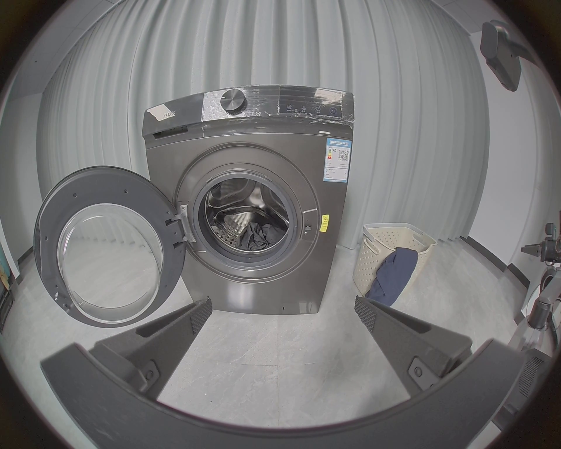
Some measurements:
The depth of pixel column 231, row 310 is six hundred sixteen millimetres.
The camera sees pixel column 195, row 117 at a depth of two hundred ninety-five millimetres.
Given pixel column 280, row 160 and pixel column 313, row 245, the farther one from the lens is pixel column 313, row 245.
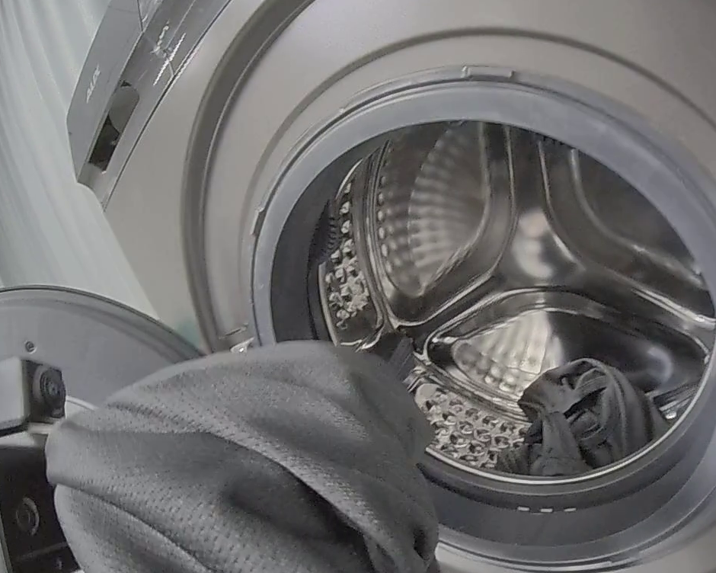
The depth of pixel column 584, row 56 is one hundred thirty millimetres.
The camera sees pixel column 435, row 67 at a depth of one hundred sixty-four millimetres.
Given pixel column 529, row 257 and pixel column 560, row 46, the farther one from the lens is pixel column 529, row 257.
